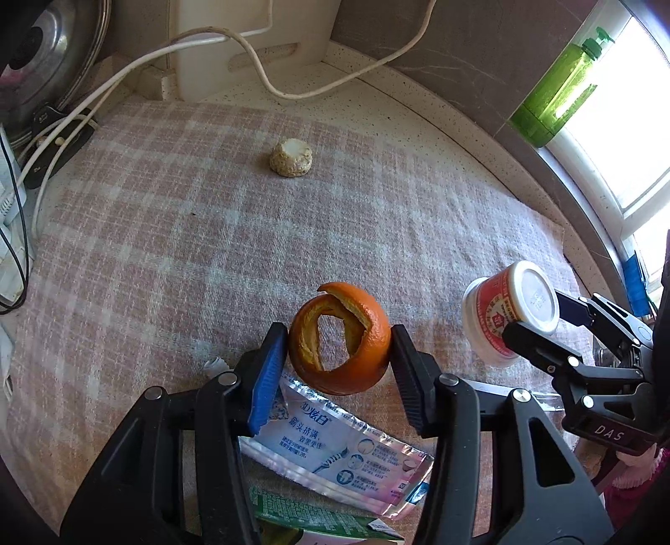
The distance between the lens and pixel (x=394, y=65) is 12.4 inches.
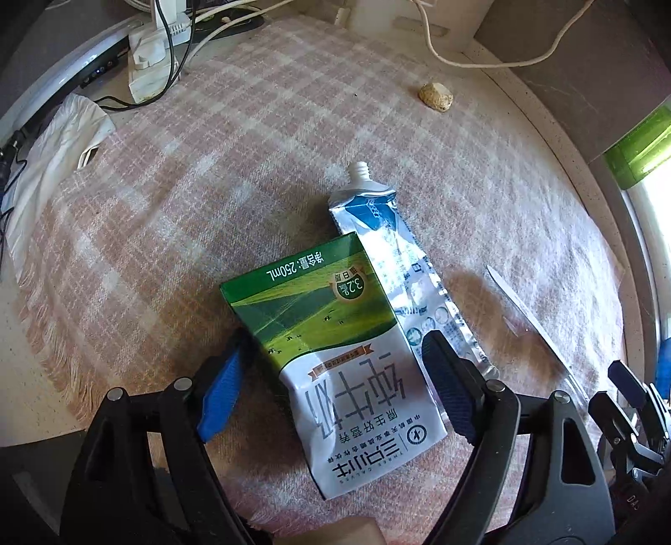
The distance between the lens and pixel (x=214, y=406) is 2.6 inches.
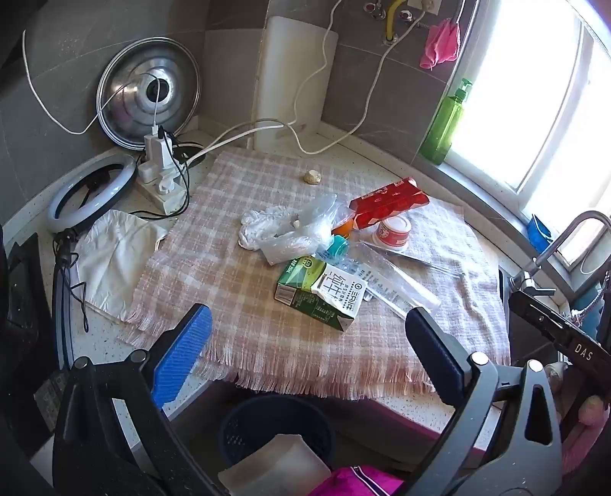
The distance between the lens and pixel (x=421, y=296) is 13.3 inches.
